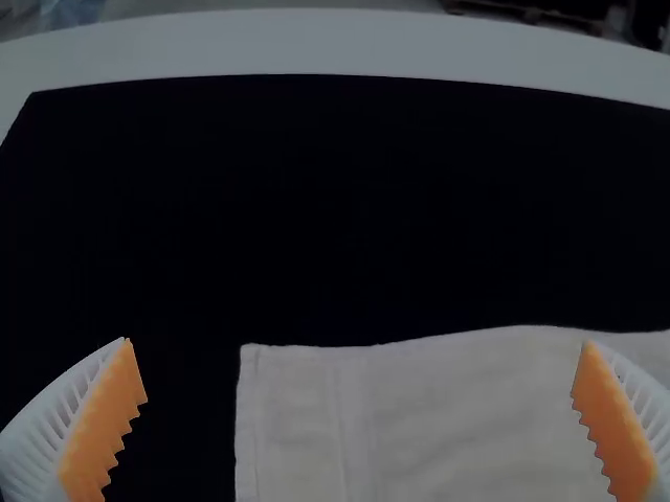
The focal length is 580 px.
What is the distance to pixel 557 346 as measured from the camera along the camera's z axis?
40.6 cm

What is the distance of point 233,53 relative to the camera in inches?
27.51

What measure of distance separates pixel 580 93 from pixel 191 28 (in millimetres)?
575

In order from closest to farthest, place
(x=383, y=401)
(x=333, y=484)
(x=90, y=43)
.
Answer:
(x=333, y=484)
(x=383, y=401)
(x=90, y=43)

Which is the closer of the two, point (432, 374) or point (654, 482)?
point (654, 482)

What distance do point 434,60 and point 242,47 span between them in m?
0.262

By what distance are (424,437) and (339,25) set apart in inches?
25.34

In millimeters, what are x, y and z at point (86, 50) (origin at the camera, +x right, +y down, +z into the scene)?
(-412, -312, 702)

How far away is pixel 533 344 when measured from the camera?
40.6cm

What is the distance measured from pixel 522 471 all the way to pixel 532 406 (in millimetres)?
51

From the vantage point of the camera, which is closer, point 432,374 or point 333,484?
point 333,484

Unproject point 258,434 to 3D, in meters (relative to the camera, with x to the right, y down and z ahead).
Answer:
(-0.067, 0.107, 0.339)

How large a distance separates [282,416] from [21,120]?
0.481 metres

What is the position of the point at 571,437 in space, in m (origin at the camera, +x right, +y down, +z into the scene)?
(0.141, 0.121, 0.357)

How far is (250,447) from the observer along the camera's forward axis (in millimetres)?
333

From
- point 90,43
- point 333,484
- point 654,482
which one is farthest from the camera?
point 90,43

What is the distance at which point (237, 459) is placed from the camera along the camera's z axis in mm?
325

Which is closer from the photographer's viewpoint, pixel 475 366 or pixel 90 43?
pixel 475 366

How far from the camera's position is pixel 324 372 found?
37.8 centimetres

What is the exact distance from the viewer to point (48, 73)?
65.0 cm

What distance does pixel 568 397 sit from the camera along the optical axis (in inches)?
14.93

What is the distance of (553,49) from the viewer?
2.770 feet

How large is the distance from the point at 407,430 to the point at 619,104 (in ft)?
1.968
